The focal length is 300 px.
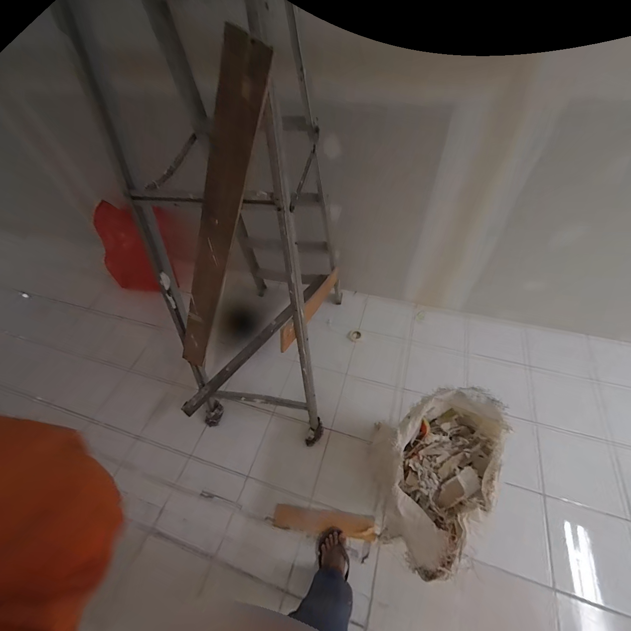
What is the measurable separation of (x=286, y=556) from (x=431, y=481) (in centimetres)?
72.9

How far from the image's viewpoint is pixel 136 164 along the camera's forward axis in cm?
75.0

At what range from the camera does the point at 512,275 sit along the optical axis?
158.3 cm

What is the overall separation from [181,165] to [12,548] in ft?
3.48

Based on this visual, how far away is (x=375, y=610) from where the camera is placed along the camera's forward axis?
1073mm

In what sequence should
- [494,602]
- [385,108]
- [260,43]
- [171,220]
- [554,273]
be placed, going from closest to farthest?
[260,43], [171,220], [494,602], [385,108], [554,273]

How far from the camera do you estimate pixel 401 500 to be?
2.587 feet

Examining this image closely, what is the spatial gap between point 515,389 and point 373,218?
1.18 meters

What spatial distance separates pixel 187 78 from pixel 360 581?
5.951 feet

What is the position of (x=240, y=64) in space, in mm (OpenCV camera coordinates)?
(-124, -414, 489)

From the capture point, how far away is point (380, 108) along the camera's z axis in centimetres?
138.4

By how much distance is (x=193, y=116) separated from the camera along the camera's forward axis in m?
0.97

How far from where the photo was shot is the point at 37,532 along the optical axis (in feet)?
0.53

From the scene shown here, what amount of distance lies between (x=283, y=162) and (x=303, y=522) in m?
1.36

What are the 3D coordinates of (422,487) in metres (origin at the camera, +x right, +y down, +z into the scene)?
(0.308, 0.495, 0.852)

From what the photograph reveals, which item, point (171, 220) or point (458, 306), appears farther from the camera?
point (458, 306)

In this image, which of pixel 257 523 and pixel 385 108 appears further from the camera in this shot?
pixel 385 108

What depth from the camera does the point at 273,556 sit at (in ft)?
3.87

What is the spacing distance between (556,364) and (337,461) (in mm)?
1408

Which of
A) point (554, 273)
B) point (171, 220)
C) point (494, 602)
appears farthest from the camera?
point (554, 273)

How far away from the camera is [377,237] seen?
1.80m

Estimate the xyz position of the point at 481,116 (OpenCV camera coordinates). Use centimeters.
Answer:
(68.3, -82.0, 122.3)

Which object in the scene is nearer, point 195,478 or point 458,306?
point 195,478
